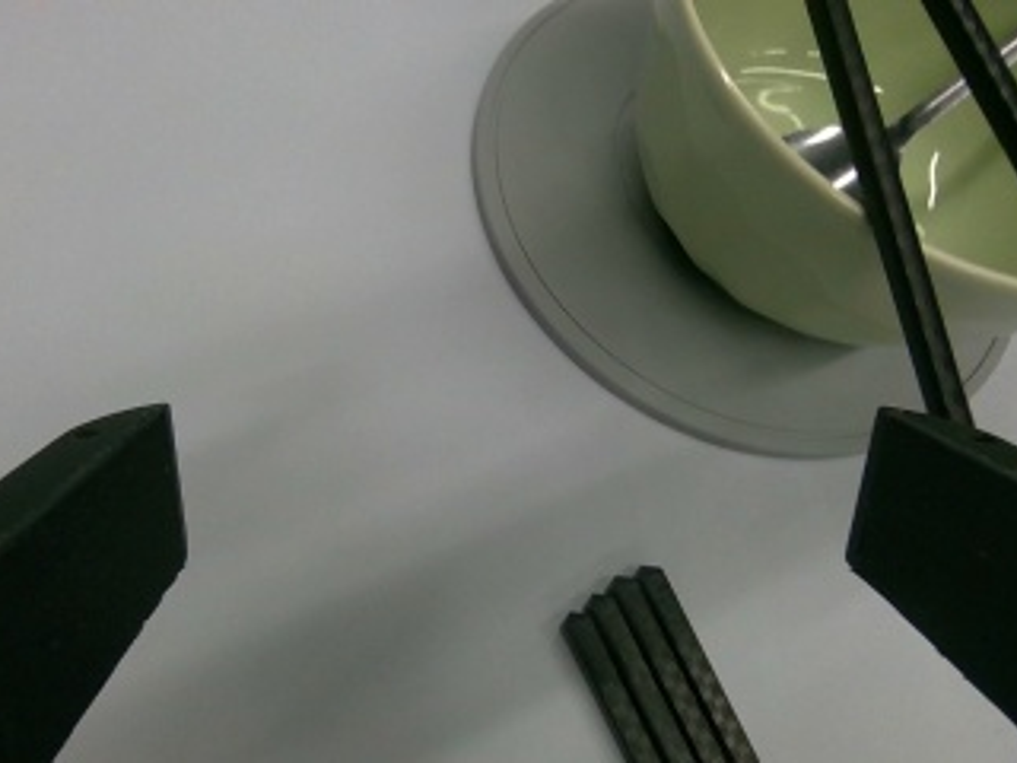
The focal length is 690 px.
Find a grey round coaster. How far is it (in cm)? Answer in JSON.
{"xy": [773, 392], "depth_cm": 17.1}
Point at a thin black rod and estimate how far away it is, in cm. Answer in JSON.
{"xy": [932, 386], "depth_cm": 9.2}
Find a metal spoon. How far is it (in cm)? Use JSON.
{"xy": [821, 144], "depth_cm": 16.0}
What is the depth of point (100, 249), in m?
0.164
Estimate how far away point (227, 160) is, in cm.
17.7
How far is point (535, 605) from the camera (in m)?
0.149
